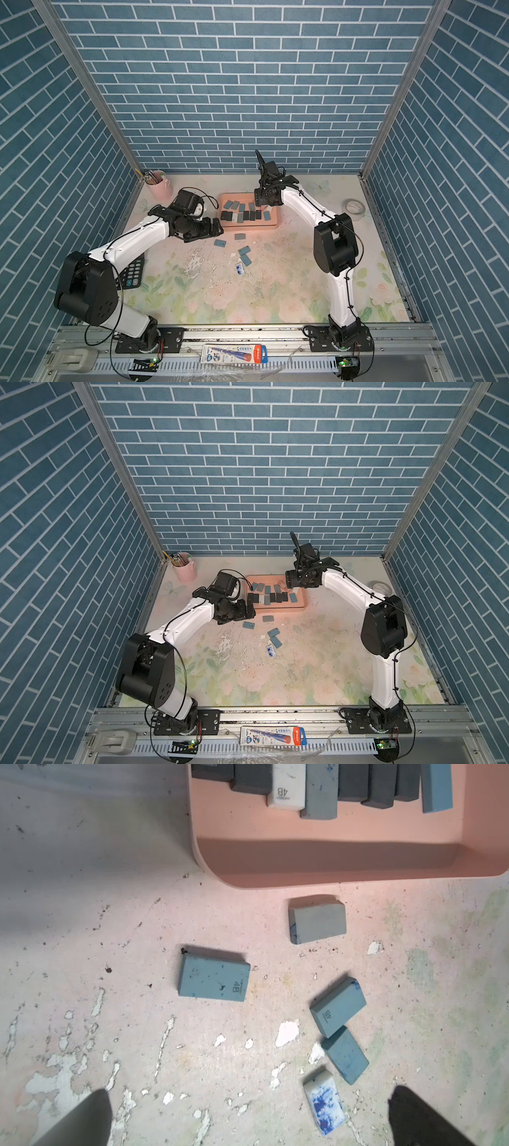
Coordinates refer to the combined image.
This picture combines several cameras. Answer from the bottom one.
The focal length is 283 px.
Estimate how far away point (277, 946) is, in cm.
20.6
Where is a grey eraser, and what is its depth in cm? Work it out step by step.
Position in the image: (318, 919)
Edges: (315, 905), (319, 938)
Size in pixels = sqrt((319 - 315)**2 + (938 - 905)**2) = 33 px
True size ~ 2.3 cm
Distance = focal length * true size / size in pixels = 283 * 2.3 / 33 = 19.7 cm
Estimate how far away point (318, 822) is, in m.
0.205
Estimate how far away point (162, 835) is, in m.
0.168
